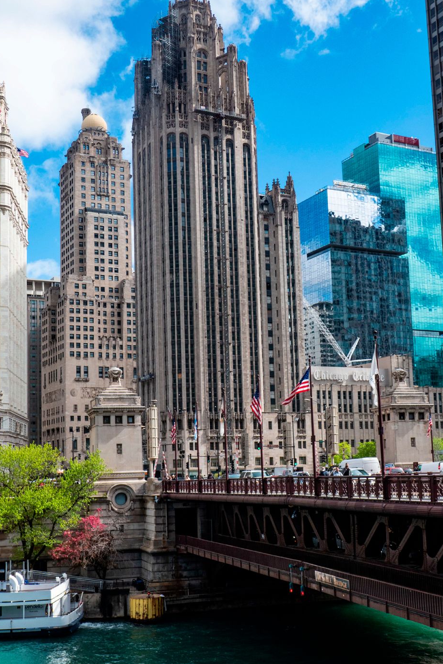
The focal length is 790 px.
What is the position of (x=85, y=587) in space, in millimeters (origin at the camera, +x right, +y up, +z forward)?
(-10963, -20586, 62940)

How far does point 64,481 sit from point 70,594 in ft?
33.3

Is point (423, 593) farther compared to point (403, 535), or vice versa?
point (403, 535)

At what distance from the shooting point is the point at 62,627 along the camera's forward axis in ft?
178

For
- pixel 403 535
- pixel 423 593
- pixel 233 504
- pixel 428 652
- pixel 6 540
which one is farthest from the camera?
pixel 6 540

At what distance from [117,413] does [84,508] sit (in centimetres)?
985

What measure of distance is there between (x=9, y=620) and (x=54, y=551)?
10254 millimetres

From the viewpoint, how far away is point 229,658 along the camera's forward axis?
1827 inches

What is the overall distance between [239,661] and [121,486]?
87.2ft

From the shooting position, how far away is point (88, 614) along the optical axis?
6032 centimetres

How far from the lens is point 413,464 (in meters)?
47.0

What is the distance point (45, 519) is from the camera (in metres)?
67.0

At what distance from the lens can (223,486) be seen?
55127mm

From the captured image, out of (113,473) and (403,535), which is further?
(113,473)

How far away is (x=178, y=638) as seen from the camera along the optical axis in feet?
173

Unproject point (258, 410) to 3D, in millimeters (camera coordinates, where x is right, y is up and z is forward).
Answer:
(2370, -5054, 50262)

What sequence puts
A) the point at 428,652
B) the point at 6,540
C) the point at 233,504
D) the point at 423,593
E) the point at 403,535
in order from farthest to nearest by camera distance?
the point at 6,540 > the point at 233,504 > the point at 428,652 > the point at 403,535 > the point at 423,593

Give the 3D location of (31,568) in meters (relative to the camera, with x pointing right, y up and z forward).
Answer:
(-15.77, -19.70, 65.26)

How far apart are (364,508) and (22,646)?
30.5m

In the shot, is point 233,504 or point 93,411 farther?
point 93,411

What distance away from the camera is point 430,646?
1804 inches

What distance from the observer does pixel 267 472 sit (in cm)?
7739

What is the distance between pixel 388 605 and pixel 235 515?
84.2 ft
